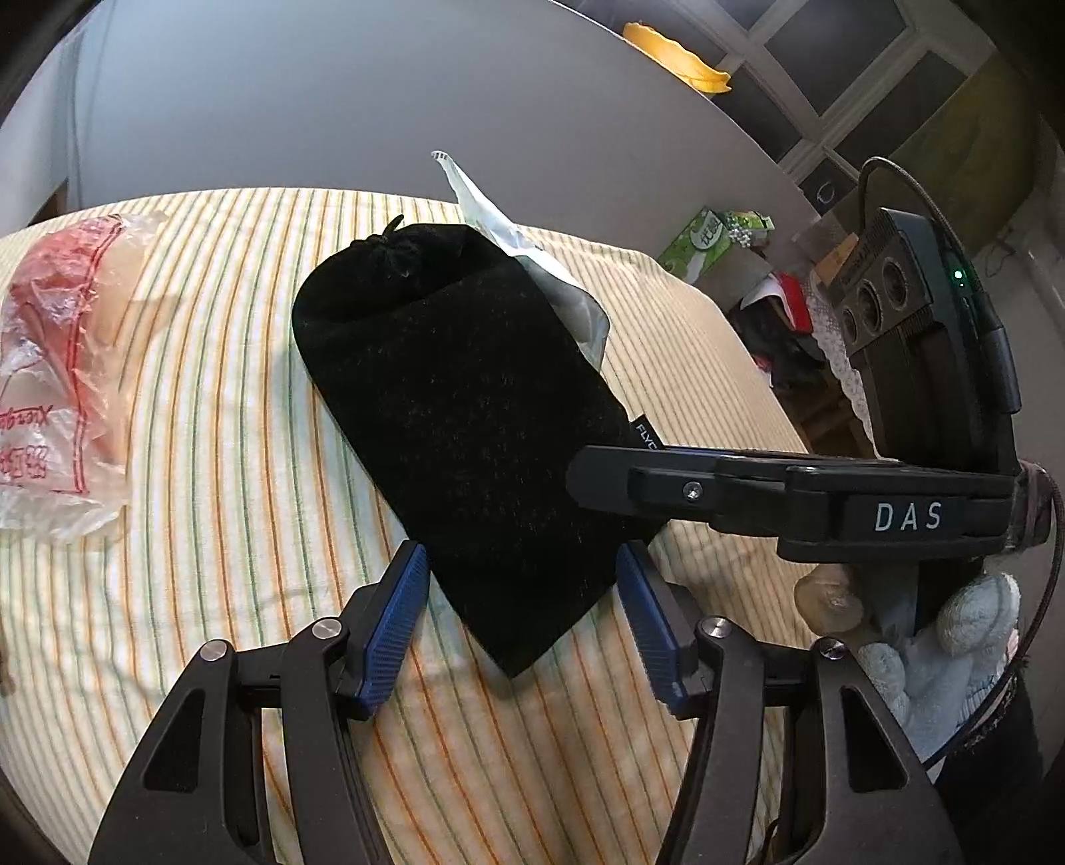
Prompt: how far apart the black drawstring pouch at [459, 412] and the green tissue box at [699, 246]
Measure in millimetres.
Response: Roughly 779 millimetres.

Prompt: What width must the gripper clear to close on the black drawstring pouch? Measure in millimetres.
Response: Roughly 87 millimetres.

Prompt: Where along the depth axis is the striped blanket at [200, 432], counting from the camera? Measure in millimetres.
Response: Roughly 109 millimetres.

